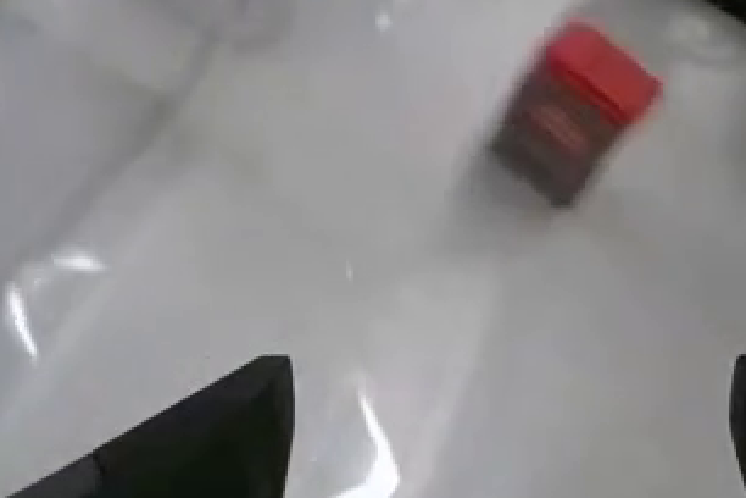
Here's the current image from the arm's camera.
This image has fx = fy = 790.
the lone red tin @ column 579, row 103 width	6.2 cm.
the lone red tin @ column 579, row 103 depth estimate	41.6 cm.
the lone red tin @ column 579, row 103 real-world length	9.2 cm.
